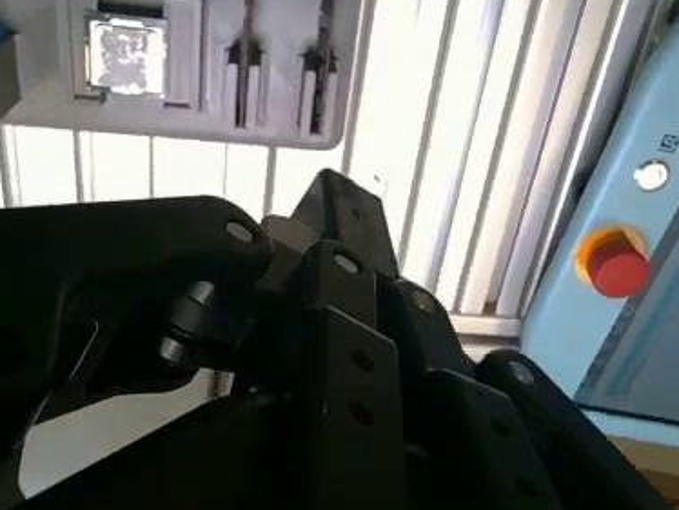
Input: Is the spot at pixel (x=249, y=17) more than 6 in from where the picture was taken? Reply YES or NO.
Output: YES
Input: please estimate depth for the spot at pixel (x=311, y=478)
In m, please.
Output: approximately 0.070 m
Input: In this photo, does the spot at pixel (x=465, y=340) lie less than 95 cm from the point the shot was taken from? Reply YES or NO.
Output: YES
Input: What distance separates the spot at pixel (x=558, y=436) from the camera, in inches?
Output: approximately 4.2 in
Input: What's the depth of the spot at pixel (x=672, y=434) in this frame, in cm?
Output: approximately 45.9 cm
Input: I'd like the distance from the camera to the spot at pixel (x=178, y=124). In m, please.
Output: approximately 0.354 m
